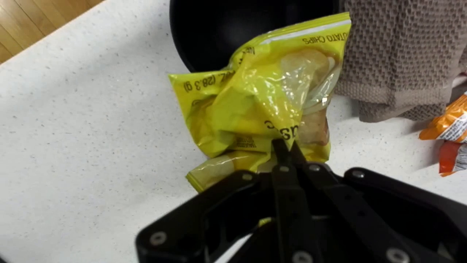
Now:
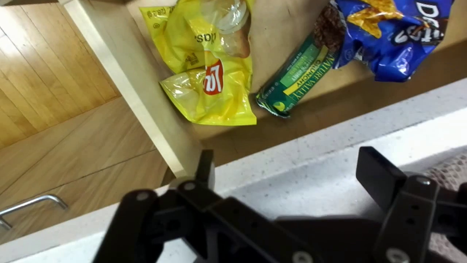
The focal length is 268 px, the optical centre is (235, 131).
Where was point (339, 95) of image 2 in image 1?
out of view
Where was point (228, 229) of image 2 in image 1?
on the gripper
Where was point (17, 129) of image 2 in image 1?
hidden
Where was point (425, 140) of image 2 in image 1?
out of view
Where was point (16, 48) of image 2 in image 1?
out of view
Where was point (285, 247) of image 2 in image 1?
on the gripper
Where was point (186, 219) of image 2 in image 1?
on the gripper
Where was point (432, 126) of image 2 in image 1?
out of view
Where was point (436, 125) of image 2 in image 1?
out of view
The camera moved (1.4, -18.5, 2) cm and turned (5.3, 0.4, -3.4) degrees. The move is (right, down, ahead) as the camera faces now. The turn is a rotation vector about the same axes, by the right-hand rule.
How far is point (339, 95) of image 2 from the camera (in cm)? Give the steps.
Match in image 1: out of view, so can't triangulate
Estimated depth ≈ 33.8 cm
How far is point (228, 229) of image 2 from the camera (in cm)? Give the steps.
Match in image 1: it moves with the camera, so can't triangulate
Estimated depth ≈ 8.6 cm
